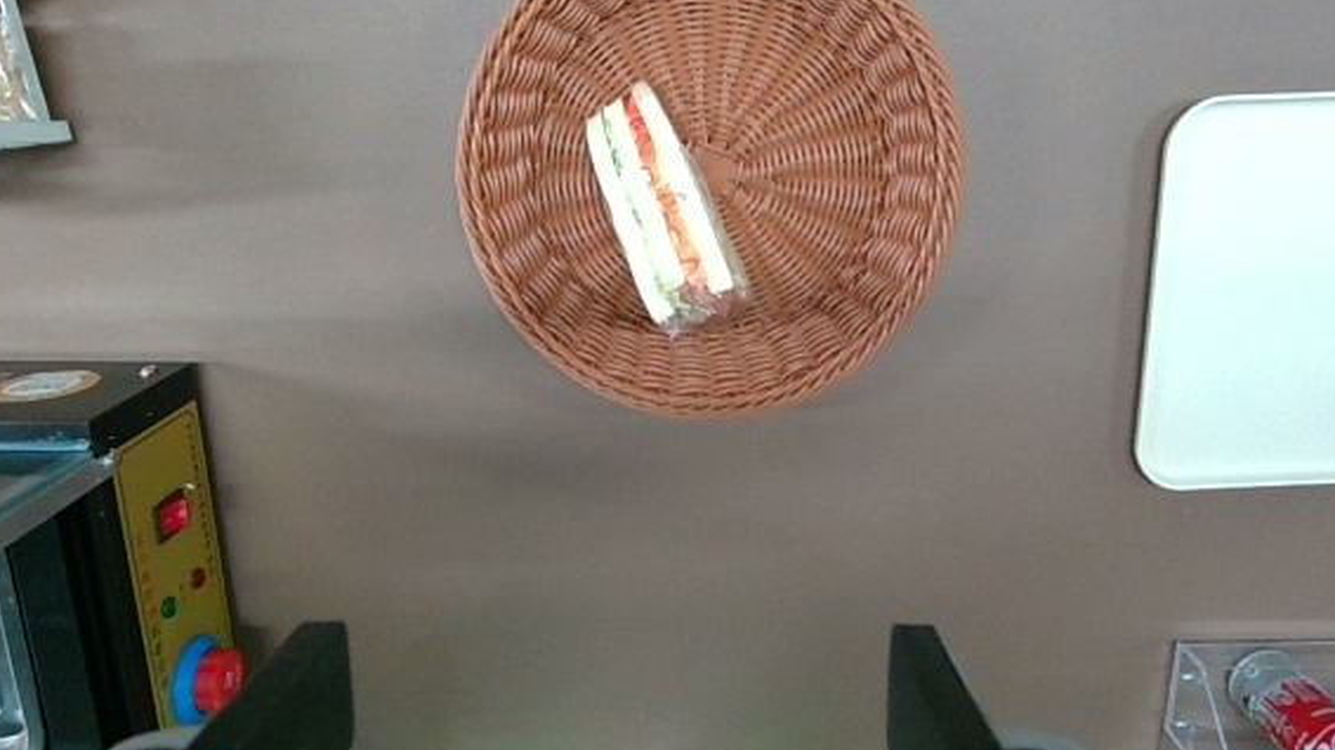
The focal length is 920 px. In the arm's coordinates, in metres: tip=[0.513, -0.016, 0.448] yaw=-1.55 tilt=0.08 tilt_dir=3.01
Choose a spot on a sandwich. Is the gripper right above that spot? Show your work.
Sandwich: at (661, 211)
Where the gripper would land: (674, 297)
Offset right in the image ≈ -0.007 m
Offset up in the image ≈ 0.042 m
Image right, in the arm's axes = (cos(yaw), sin(yaw)) = (cos(-1.55), sin(-1.55)) = (0.021, -1.000)
Image up, in the arm's axes = (-sin(yaw), cos(yaw)) = (1.000, 0.021)
Move = offset right × image right + offset up × image up = -0.007 × (0.021, -1.000) + 0.042 × (1.000, 0.021) = (0.042, 0.008) m
Target = tip + move = (0.513, -0.016) + (0.042, 0.008) = (0.555, -0.008) m
Length of the move = √(0.042² + 0.008²) = 0.043 m
Lined up (within 0.02 m)? 0.043 ≥ 0.02, so no
